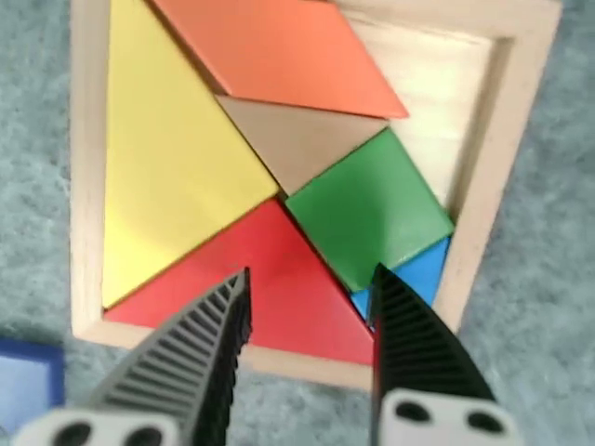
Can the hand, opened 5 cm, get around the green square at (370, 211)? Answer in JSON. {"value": true}
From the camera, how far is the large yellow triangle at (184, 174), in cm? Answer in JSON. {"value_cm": 10.8}
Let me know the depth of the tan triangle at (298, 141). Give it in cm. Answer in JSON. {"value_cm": 10.5}
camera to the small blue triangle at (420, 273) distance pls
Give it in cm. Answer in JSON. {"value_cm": 11.5}
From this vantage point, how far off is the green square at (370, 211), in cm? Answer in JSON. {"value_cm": 10.9}
